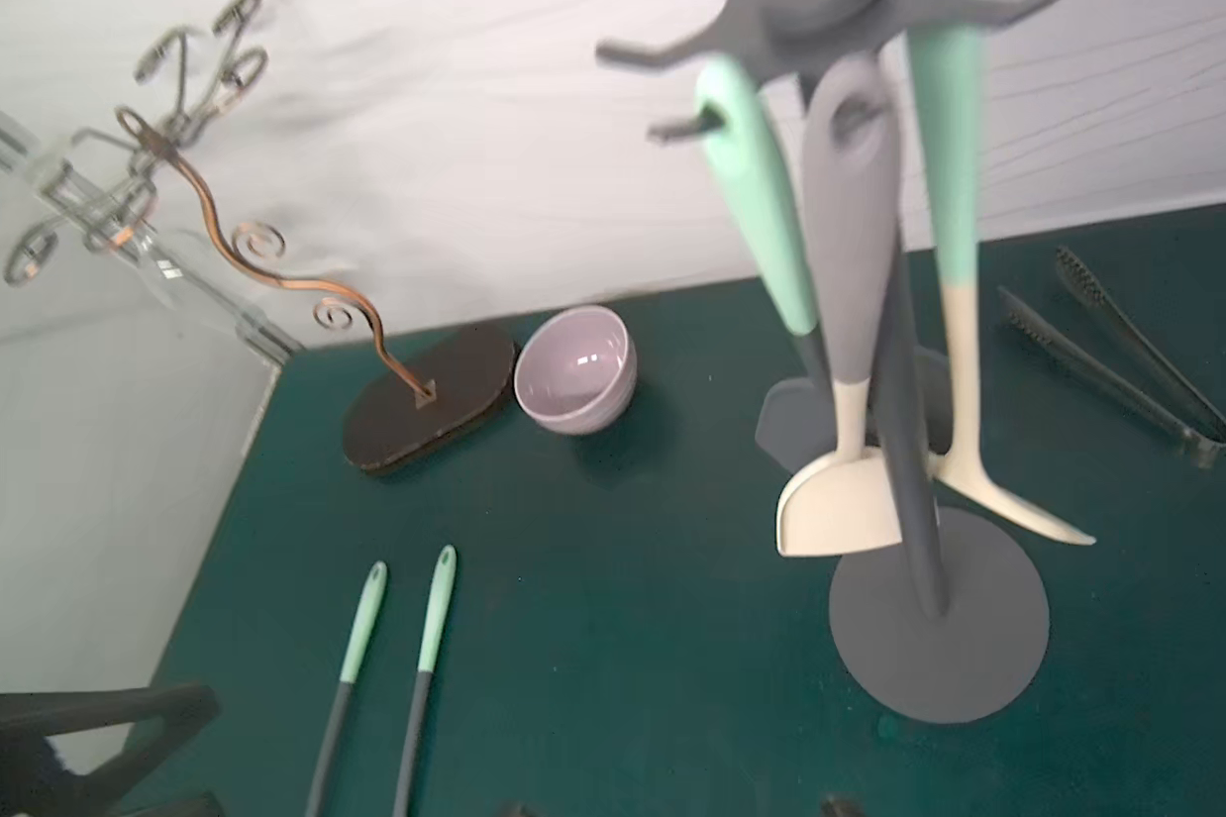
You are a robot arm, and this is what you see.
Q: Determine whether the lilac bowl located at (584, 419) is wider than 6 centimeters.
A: yes
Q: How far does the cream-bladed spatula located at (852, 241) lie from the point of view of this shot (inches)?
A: The cream-bladed spatula located at (852, 241) sits about 7 inches away.
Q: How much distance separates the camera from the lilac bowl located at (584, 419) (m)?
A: Around 0.58 meters.
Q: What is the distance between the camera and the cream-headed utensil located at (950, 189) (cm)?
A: Approximately 19 centimeters.
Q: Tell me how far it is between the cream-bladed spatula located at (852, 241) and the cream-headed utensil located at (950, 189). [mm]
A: It's about 35 millimeters.
